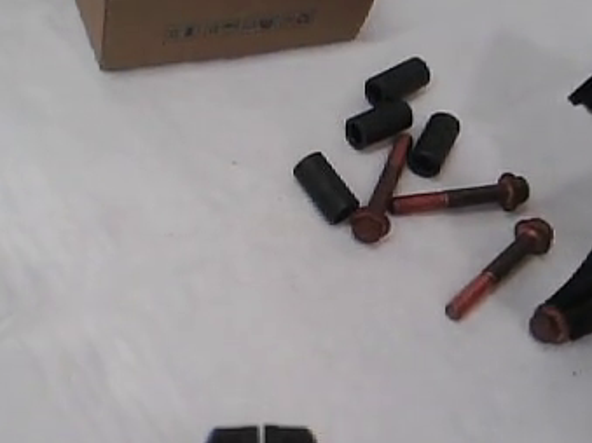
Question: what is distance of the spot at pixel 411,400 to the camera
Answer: 384 millimeters

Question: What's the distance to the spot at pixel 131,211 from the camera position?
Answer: 398 millimeters

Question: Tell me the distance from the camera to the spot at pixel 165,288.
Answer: 382 millimeters

